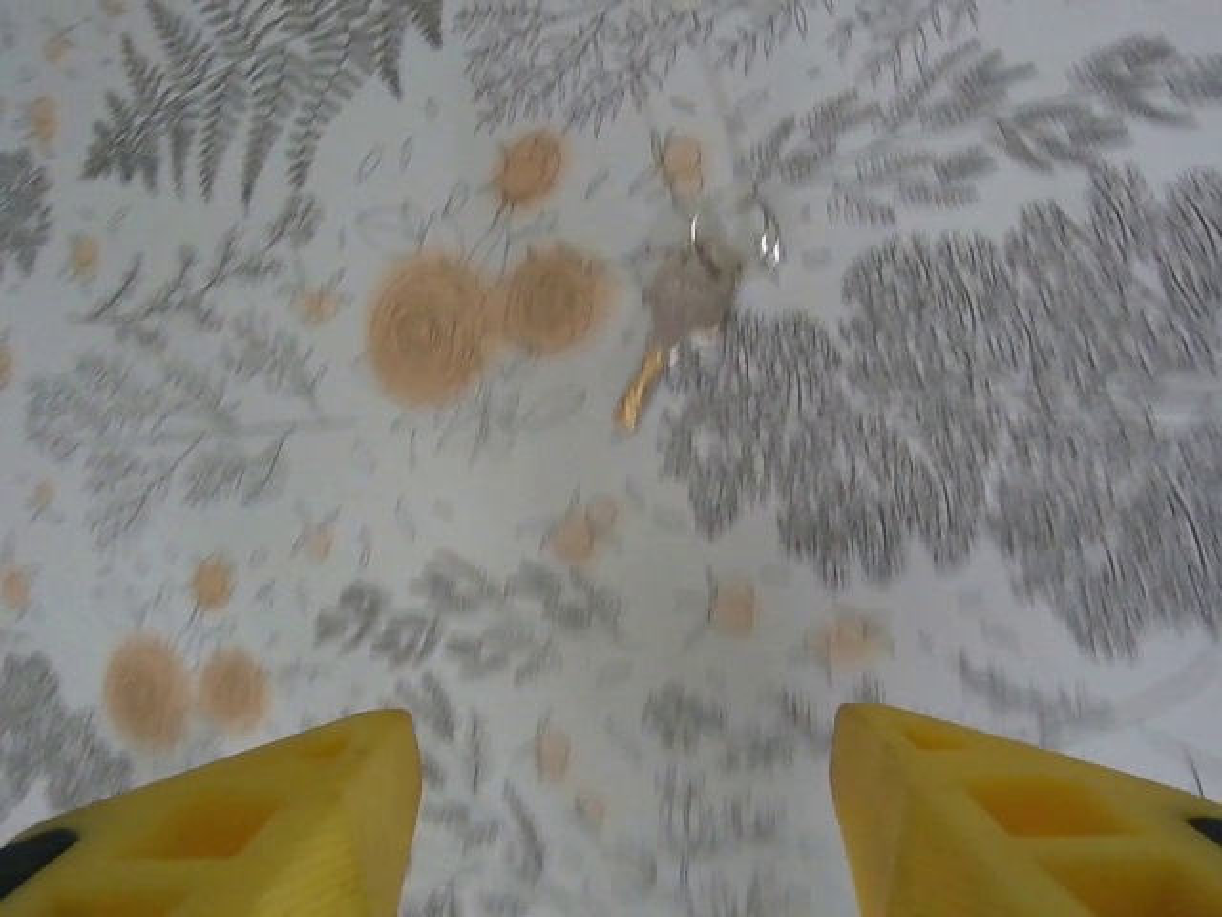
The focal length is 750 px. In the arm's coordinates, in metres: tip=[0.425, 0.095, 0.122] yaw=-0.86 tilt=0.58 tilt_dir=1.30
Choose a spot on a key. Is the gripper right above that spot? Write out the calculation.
Key: pixel (669, 316)
Spot straight below the gripper: (763, 608)
Gap right in the picture ~ -0.023 m
Gap up in the picture ~ 0.078 m
Picture right, in the arm's axes = (cos(yaw), sin(yaw)) = (cos(-0.86), sin(-0.86)) = (0.652, -0.758)
Picture up, in the arm's axes = (-sin(yaw), cos(yaw)) = (0.758, 0.652)
Move = gap right * picture right + gap up * picture up = -0.023 * (0.652, -0.758) + 0.078 * (0.758, 0.652) = (0.044, 0.068) m
New position = tip + move = (0.425, 0.095) + (0.044, 0.068) = (0.469, 0.163) m
Distance to move = sqrt(0.044**2 + 0.068**2) = 0.081 m
Lined up (within 0.02 m)? 0.081 >= 0.02, so no
